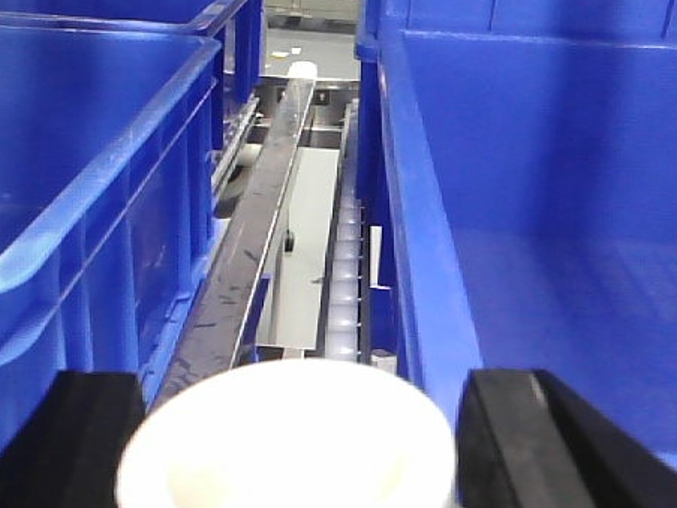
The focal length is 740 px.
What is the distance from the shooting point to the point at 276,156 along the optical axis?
2.500 feet

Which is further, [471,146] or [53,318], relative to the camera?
[471,146]

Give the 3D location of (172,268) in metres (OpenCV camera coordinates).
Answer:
(-0.110, 0.010, 0.493)

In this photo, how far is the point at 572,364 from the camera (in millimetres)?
502

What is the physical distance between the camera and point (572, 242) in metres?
0.637

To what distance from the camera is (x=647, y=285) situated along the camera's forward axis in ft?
1.913

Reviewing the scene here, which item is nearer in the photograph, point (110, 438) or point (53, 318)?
point (110, 438)

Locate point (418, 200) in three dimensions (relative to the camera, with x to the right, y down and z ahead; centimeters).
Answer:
(3.2, -2.1, 29.6)

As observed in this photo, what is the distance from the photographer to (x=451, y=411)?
18.9 centimetres

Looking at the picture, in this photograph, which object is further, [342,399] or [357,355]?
[357,355]

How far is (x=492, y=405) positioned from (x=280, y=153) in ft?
2.259

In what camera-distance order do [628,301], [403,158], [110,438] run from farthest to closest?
[628,301], [403,158], [110,438]

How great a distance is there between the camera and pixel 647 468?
8.4 centimetres

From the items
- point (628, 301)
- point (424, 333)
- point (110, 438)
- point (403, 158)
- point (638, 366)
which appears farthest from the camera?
point (628, 301)

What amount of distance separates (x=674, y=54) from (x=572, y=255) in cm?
16.9

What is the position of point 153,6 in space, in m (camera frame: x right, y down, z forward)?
(-0.250, -0.335, 0.986)

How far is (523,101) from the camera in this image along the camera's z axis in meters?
0.594

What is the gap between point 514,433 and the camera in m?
0.094

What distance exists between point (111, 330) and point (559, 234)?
1.371 feet

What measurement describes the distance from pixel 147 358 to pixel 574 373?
0.885ft

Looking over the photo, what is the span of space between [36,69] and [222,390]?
559 millimetres

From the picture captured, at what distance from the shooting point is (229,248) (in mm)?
570

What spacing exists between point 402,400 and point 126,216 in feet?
0.913
